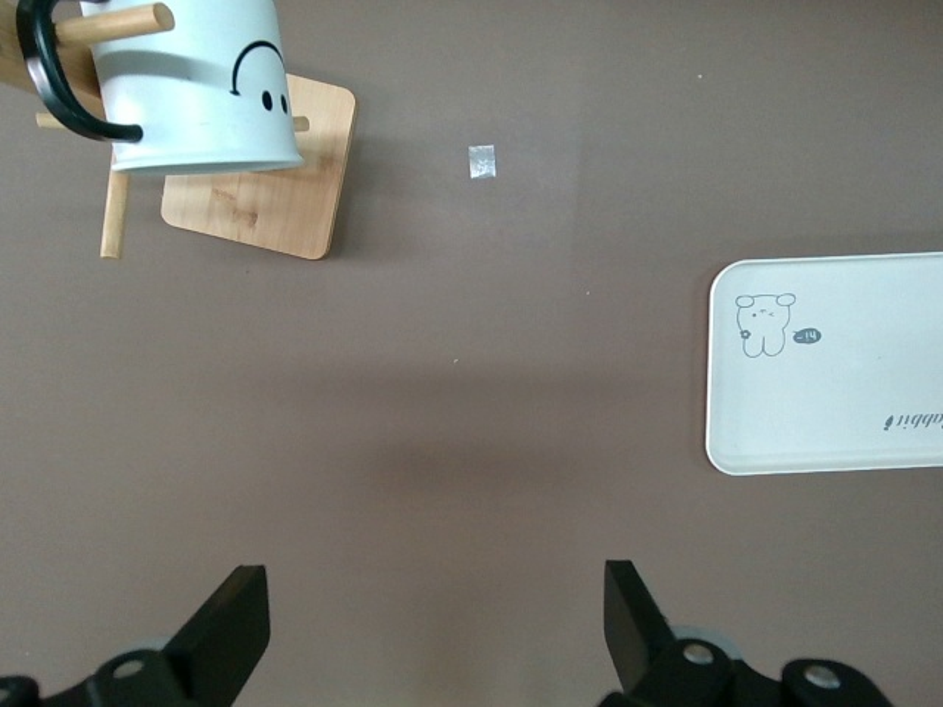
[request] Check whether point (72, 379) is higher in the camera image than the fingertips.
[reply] yes
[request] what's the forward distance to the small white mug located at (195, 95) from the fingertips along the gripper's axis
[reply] 9.2cm
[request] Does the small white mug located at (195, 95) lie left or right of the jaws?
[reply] left
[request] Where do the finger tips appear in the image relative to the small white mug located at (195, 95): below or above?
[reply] below
